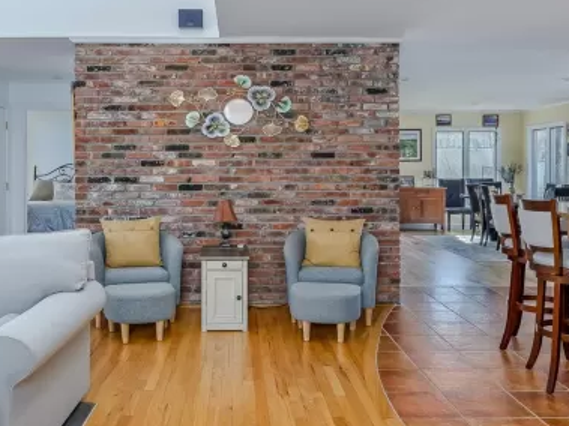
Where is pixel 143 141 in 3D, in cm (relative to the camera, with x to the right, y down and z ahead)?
(-127, -64, 521)

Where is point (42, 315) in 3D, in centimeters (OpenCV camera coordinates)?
(-102, 43, 247)

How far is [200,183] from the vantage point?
5.29 metres

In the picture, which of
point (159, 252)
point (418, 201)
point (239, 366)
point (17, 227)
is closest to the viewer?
point (239, 366)

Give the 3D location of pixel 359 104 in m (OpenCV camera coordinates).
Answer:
(0.67, -0.99, 5.34)

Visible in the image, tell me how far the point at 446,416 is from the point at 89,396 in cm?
191

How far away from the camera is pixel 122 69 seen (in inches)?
202

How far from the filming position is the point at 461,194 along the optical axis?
38.7 feet

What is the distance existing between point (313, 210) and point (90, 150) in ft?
6.77

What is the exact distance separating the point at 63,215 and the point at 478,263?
5.36 meters

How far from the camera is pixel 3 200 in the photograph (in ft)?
23.2

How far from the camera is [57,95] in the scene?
7.49 m

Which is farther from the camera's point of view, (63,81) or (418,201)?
(418,201)

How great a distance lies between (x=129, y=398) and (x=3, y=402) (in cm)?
116

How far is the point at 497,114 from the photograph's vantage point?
12.7 metres

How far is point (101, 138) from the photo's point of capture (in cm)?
517

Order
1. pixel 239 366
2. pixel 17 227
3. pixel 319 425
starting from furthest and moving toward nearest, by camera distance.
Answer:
pixel 17 227 → pixel 239 366 → pixel 319 425

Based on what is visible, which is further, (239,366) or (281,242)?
(281,242)

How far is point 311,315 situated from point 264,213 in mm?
1269

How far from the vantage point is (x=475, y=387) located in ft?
11.7

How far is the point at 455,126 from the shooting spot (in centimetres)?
1269

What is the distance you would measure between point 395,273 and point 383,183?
0.83 m

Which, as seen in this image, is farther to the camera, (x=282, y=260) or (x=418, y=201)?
(x=418, y=201)
